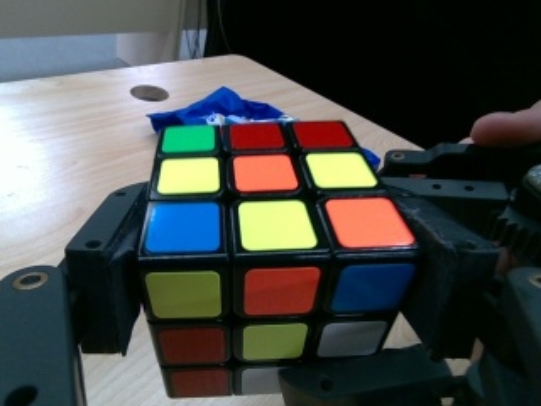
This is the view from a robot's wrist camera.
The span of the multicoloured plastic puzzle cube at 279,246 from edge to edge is 5 centimetres.
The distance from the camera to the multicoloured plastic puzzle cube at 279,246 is 7 centimetres.
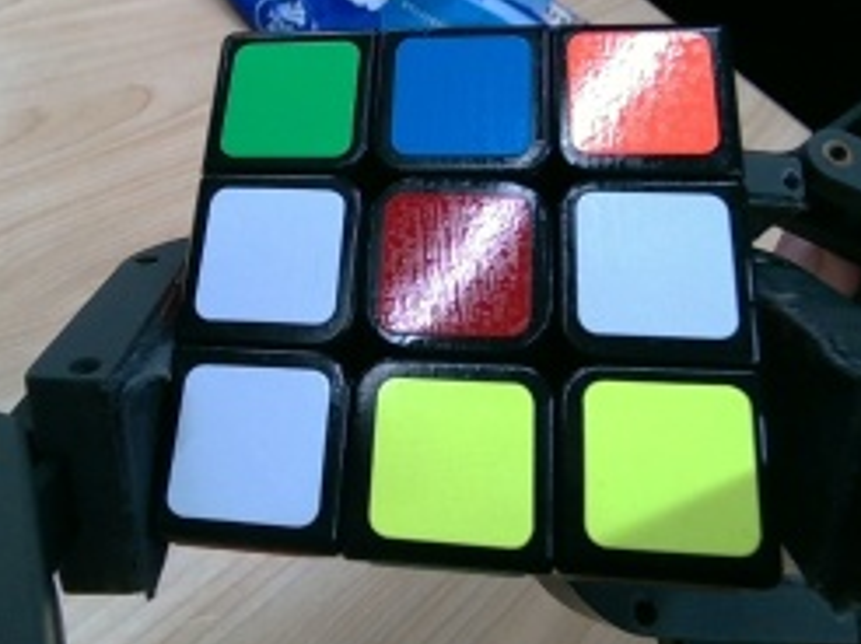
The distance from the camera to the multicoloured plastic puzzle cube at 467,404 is 8 centimetres.
